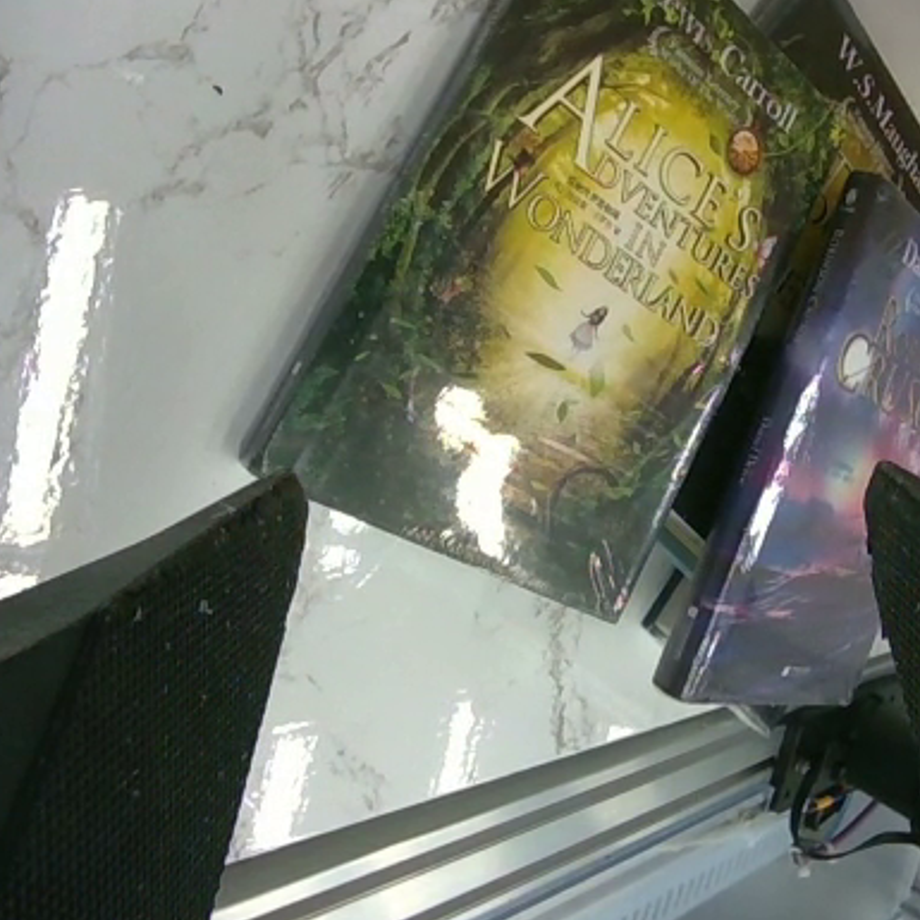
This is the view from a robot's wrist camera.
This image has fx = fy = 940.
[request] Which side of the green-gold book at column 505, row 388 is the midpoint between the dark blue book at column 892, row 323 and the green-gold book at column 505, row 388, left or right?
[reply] Right
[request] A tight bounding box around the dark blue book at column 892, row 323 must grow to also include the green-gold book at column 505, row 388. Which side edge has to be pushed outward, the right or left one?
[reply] Left
